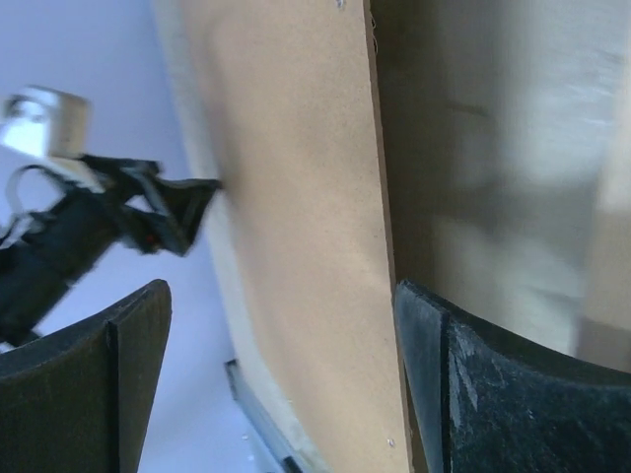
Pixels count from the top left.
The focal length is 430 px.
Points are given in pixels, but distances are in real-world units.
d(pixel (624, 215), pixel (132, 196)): 31cm
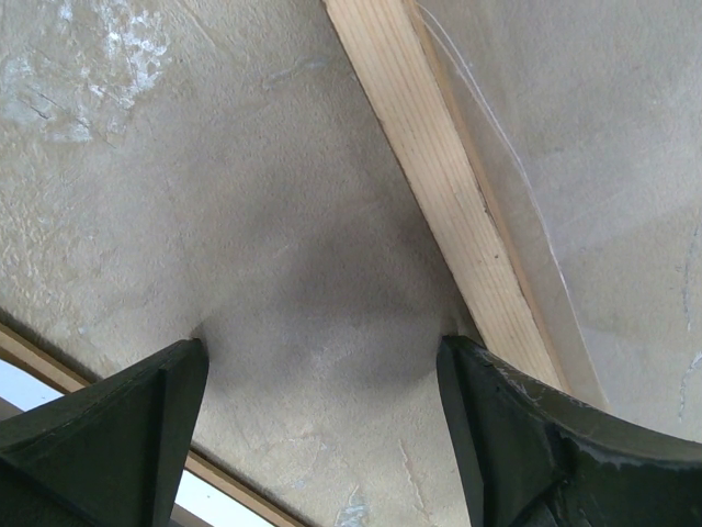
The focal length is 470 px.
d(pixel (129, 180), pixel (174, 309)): 4cm
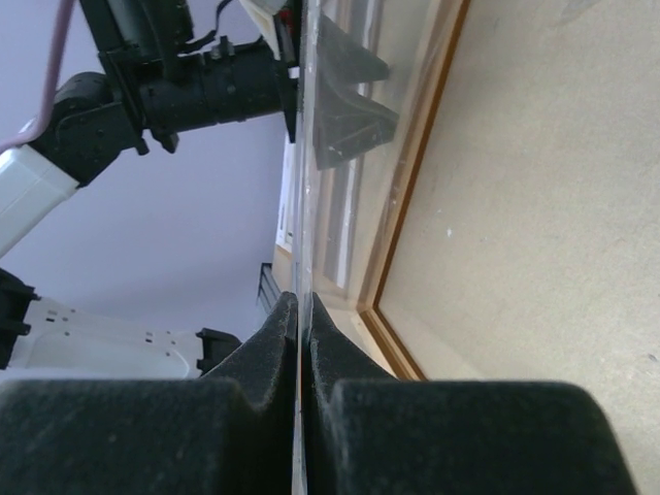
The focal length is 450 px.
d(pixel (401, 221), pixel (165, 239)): 53cm
